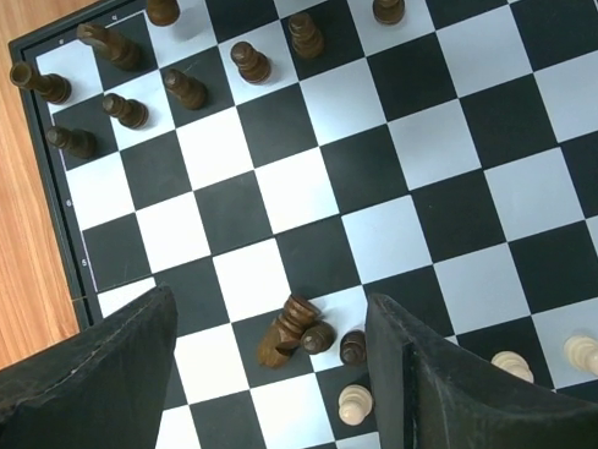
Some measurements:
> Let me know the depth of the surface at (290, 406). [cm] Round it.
The depth is 26 cm.
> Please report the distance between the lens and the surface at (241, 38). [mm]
Around 280 mm.
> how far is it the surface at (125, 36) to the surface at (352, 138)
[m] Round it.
Around 0.14 m, point to point.
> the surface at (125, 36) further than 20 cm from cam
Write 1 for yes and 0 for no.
1
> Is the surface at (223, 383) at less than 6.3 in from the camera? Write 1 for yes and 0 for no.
0
